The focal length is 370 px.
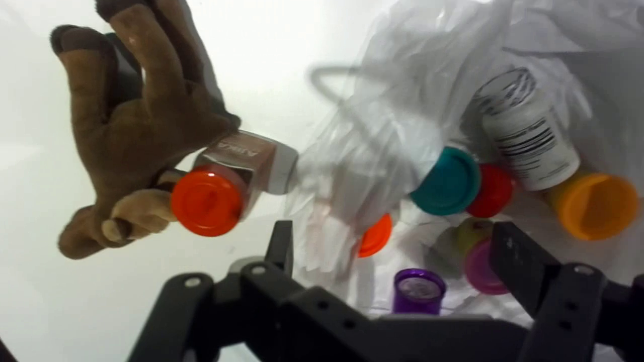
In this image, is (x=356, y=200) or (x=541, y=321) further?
(x=356, y=200)

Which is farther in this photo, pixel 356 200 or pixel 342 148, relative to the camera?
pixel 342 148

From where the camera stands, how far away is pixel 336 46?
288mm

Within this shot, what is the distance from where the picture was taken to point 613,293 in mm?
112

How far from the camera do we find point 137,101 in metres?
0.271

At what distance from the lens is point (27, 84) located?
12.39 inches

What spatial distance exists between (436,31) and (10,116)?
0.363m

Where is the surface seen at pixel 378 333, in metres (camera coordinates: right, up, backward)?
(0.012, -0.033, -0.081)

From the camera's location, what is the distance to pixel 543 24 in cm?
25.1

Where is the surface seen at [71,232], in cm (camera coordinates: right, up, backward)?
(-20.8, -4.0, -30.5)

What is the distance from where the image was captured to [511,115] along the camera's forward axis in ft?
0.842

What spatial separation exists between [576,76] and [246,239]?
0.999 ft

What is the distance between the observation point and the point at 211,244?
35.5 cm

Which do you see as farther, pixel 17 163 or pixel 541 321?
pixel 17 163

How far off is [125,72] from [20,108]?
11.8 cm

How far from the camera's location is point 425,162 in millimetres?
230

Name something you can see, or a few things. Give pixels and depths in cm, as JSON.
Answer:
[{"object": "purple container", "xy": [418, 292], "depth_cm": 32.8}, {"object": "orange tub", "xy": [598, 206], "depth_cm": 26.9}, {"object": "magenta-lidded tub", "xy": [481, 271], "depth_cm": 29.3}, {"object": "orange-red lid", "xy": [377, 236], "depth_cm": 28.1}]

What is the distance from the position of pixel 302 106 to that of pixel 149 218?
150 mm
